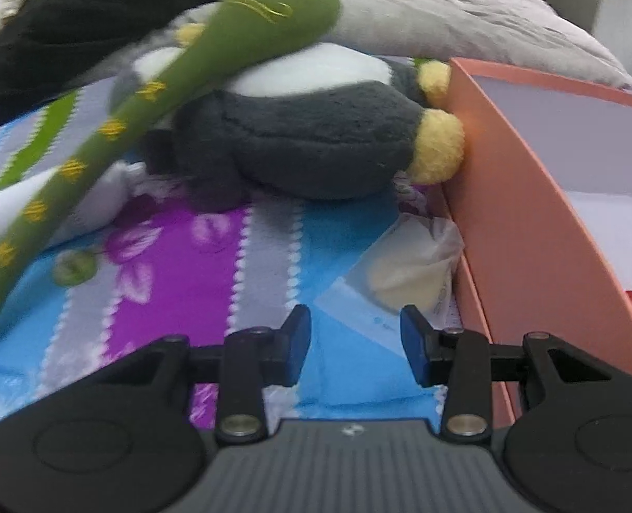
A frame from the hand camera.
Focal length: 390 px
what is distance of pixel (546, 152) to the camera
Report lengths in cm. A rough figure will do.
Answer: 29
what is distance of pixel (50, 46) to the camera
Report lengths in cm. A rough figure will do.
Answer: 36
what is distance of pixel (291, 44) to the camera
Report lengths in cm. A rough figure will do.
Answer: 25
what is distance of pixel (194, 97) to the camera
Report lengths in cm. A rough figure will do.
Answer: 25
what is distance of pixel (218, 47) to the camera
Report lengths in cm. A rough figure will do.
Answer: 24
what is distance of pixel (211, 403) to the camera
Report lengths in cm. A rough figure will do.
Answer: 19
